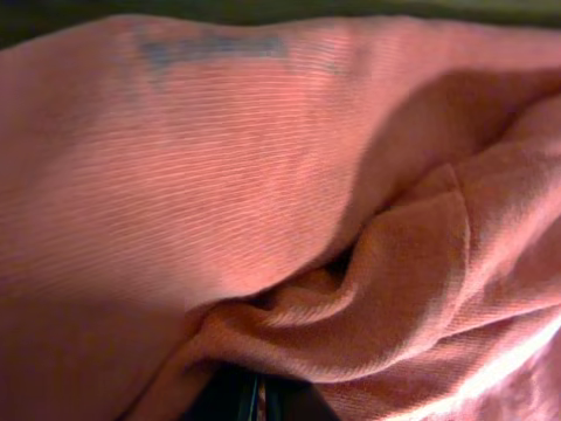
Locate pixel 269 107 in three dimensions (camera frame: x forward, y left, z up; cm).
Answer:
(7.9, 0.2, 2.2)

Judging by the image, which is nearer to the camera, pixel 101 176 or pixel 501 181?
pixel 101 176

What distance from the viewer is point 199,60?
0.233 ft

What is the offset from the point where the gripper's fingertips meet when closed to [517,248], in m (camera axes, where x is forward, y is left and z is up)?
(0.010, -0.070, 0.024)

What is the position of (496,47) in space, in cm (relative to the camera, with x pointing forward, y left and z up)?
(10.8, -6.0, 4.6)

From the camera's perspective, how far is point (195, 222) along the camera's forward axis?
75 mm

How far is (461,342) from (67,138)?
11.1 cm

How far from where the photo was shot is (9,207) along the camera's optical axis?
0.062 m

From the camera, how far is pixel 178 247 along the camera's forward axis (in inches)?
2.94

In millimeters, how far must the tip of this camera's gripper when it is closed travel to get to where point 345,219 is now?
39

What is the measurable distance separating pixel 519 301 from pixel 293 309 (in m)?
0.066

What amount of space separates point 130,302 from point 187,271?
0.013 meters

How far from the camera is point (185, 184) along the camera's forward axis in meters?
0.073

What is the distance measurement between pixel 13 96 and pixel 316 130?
59 mm

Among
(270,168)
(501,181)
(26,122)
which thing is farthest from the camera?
(501,181)

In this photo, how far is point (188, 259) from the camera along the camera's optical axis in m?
0.076

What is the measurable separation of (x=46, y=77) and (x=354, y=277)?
0.076 meters

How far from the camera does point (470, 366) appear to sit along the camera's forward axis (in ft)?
0.360

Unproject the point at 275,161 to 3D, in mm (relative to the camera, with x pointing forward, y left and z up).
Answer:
(83, 1, 11)

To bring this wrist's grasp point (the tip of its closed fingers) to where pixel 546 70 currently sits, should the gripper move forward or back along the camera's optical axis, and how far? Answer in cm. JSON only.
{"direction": "forward", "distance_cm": 2.2}

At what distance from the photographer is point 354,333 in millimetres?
88

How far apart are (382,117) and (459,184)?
0.092 feet

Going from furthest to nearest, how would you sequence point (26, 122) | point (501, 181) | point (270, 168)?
1. point (501, 181)
2. point (270, 168)
3. point (26, 122)

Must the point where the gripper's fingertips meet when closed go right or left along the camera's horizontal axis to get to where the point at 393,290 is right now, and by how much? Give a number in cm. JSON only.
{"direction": "right", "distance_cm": 3.3}

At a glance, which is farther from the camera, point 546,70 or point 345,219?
point 546,70

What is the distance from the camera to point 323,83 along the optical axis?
84 mm
